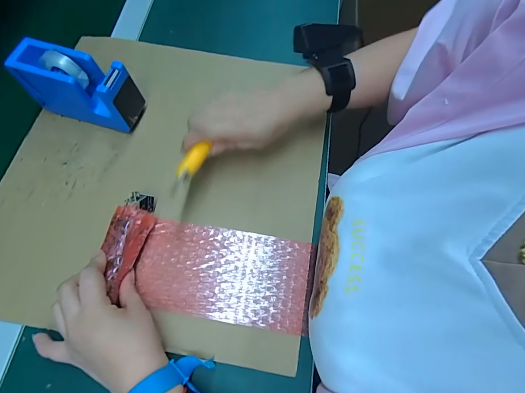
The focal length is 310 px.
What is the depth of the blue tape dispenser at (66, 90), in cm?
37.3
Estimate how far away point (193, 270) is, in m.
0.31
